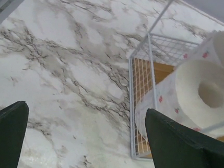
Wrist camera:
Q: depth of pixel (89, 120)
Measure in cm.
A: Approximately 33.8 cm.
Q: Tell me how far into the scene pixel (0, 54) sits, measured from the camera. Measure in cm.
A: 33.7 cm or so.
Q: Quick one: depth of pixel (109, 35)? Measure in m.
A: Its depth is about 0.438 m.
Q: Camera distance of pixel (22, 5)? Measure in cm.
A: Pixel (22, 5) sits about 40.0 cm away.
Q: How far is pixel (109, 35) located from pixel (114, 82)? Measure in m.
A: About 0.112 m, straight-line.
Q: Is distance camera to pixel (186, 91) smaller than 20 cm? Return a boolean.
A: false
